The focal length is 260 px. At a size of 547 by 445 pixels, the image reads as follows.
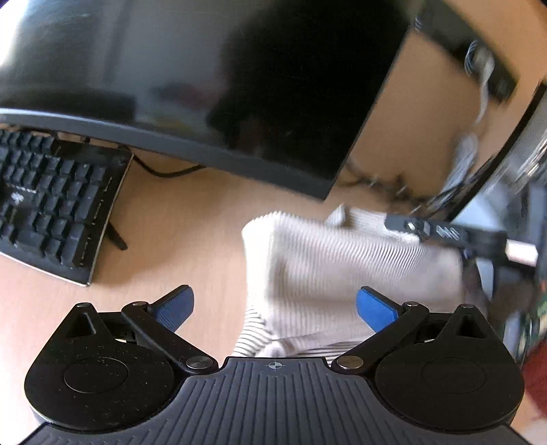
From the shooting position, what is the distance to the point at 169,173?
29.5 cm

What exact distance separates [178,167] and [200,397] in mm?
309

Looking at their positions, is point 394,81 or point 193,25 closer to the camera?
point 193,25

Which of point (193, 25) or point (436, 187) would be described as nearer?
point (193, 25)

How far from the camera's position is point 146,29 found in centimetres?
13.2

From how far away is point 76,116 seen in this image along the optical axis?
0.533ft

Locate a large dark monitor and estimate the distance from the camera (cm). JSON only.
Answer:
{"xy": [205, 85], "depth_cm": 16.3}

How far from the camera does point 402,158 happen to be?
0.44 m

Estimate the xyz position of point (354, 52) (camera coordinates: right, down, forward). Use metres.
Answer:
(0.055, -0.119, 0.140)

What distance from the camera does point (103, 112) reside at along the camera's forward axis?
16.5 centimetres

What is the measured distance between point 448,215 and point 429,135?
169mm

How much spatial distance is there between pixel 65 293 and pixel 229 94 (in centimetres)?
21.7

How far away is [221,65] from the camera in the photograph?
15.4cm

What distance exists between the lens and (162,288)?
20.6 cm

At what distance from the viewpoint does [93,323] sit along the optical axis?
0.218 feet

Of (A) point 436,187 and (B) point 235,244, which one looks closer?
(B) point 235,244

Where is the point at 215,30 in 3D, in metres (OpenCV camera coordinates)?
(-0.043, -0.140, 0.139)

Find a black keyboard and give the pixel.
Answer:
(51, 205)

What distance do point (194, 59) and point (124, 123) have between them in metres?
0.08

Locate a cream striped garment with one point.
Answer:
(345, 270)
